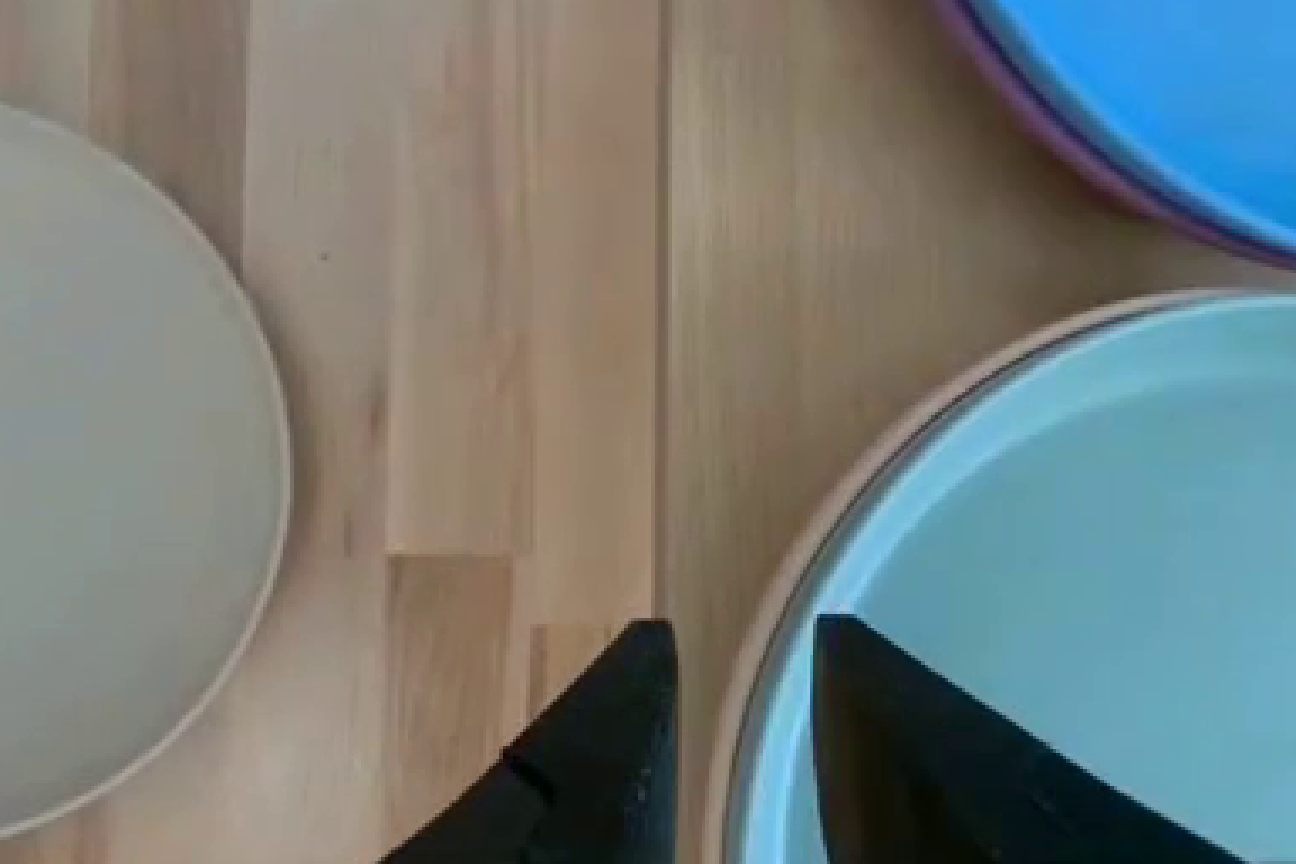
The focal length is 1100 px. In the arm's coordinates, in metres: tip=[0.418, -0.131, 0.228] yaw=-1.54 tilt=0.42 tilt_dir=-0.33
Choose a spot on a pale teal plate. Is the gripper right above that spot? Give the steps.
Pale teal plate: at (1233, 646)
Where the gripper would land: (564, 566)
Error right in the picture ≈ 0.107 m
Error up in the picture ≈ -0.008 m
Picture right, in the arm's axes = (cos(yaw), sin(yaw)) = (cos(-1.54), sin(-1.54)) = (0.031, -1.000)
Picture up, in the arm's axes = (-sin(yaw), cos(yaw)) = (1.000, 0.031)
Move = error right * picture right + error up * picture up = 0.107 * (0.031, -1.000) + (-0.008) * (1.000, 0.031) = (-0.005, -0.107) m
Target = tip + move = (0.418, -0.131) + (-0.005, -0.107) = (0.413, -0.238) m
Distance to move = sqrt((-0.005)^2 + (-0.107)^2) = 0.107 m
Lined up (within 0.02 m)? 0.107 >= 0.02, so no
